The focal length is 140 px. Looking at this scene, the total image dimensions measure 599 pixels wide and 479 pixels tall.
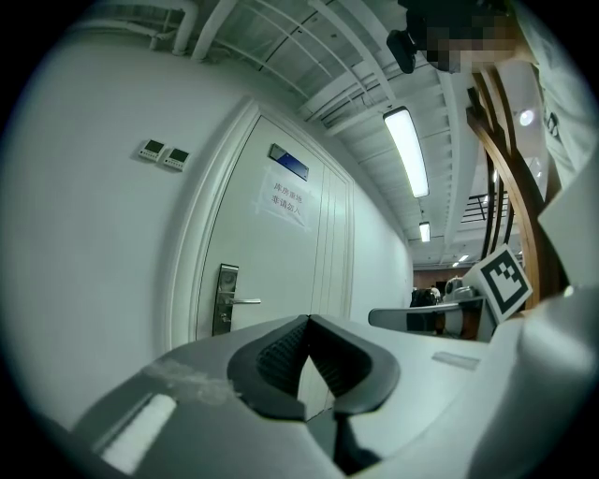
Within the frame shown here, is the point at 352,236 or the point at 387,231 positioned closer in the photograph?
the point at 352,236

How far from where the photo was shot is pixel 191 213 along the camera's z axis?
1.390 feet

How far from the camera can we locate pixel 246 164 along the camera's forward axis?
0.60m

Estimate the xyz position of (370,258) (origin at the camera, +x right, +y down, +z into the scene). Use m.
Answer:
(0.703, 0.180, 1.374)

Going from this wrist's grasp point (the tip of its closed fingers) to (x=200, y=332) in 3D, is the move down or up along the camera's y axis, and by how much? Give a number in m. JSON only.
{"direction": "down", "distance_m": 0.288}

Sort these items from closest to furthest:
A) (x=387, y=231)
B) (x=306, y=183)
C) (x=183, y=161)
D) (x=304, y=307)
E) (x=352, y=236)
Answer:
(x=183, y=161) → (x=304, y=307) → (x=306, y=183) → (x=352, y=236) → (x=387, y=231)

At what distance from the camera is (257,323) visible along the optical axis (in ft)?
1.85

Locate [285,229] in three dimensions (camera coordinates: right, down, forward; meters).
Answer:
(-0.083, -0.060, 0.723)

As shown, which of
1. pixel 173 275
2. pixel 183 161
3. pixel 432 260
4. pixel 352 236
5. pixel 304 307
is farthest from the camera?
pixel 432 260

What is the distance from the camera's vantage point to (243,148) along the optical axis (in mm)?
597

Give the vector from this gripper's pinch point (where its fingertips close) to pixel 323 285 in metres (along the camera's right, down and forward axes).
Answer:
(0.126, 0.228, 0.751)

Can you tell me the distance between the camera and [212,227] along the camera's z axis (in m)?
0.49

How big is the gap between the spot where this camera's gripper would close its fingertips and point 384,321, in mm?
129

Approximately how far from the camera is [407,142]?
2.856 ft

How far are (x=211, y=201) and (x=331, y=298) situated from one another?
0.88 meters

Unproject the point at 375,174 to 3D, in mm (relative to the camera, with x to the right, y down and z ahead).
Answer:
(956, -870, 1615)

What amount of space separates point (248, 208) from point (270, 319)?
1.729 ft

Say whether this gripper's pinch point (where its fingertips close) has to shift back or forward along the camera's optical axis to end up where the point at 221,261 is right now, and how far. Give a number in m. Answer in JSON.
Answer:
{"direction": "forward", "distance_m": 0.393}

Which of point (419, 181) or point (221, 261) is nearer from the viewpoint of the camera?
point (221, 261)

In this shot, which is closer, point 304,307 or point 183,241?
point 183,241

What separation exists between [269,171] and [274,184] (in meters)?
0.08

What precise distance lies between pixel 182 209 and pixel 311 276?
2.293 ft

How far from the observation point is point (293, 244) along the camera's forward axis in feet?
2.44

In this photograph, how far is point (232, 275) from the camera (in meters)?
0.52

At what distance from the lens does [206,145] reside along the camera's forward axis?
1.535ft

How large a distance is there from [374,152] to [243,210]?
1.53m

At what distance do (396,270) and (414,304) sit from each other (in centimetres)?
96.4
